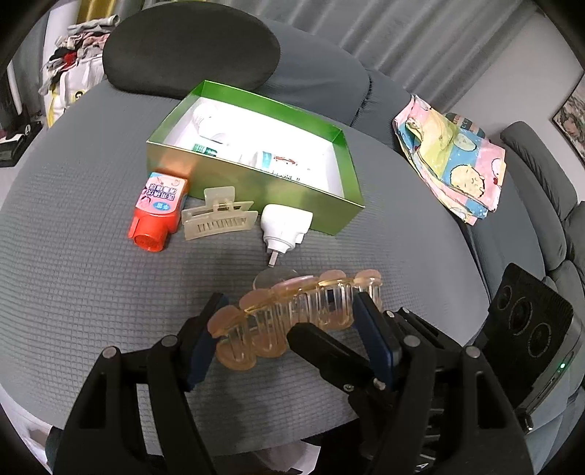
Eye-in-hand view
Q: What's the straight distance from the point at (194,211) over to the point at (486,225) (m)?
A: 0.957 m
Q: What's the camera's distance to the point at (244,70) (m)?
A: 0.331 m
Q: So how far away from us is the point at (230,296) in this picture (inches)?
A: 8.3 in
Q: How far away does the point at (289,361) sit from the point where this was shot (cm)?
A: 19.9 cm
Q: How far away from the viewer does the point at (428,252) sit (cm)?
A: 45.2 cm
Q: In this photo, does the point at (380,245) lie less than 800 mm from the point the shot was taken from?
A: yes
